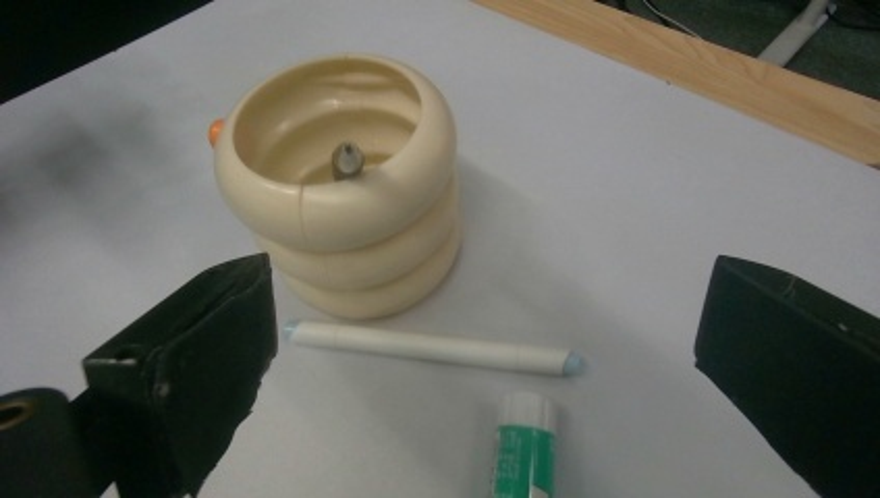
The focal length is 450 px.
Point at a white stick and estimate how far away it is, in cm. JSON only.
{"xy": [434, 347], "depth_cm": 21.9}
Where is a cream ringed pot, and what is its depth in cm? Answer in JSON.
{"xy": [358, 233], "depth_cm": 17.1}
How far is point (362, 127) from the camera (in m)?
0.24
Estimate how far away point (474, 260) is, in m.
0.26
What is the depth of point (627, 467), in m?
0.19
